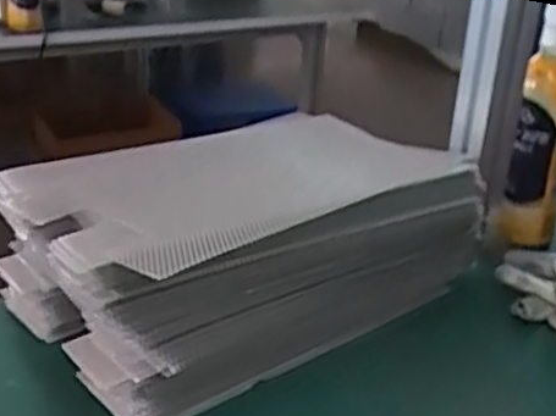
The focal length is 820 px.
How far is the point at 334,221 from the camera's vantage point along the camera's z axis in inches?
24.24

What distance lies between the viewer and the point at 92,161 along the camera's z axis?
2.301 ft

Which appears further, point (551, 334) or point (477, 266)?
point (477, 266)

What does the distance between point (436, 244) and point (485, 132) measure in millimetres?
133

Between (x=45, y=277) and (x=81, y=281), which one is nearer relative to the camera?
(x=81, y=281)

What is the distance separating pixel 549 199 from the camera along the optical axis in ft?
2.771

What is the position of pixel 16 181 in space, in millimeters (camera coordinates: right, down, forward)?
(-219, -22, 673)

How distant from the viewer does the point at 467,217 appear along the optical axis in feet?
2.287

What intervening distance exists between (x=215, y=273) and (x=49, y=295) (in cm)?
16.0

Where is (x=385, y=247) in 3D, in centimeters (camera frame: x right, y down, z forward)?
(8.6, 3.1, 65.6)

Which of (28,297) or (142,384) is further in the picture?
(28,297)

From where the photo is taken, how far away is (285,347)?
630 millimetres

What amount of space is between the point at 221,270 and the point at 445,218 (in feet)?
0.714

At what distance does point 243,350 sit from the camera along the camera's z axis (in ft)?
1.928

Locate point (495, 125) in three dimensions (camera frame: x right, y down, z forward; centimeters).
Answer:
(19.7, -7.6, 75.0)

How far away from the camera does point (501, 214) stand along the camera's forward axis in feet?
2.681

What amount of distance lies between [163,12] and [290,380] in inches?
71.03

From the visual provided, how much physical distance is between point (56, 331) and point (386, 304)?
27.7cm

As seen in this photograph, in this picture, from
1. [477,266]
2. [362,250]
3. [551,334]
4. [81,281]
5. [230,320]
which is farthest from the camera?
[477,266]

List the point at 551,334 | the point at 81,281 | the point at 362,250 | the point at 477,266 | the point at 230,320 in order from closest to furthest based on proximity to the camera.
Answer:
the point at 81,281 → the point at 230,320 → the point at 362,250 → the point at 551,334 → the point at 477,266

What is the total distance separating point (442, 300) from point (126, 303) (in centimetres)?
34.2

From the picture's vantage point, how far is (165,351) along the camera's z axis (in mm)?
543

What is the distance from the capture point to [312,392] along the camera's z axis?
2.077ft
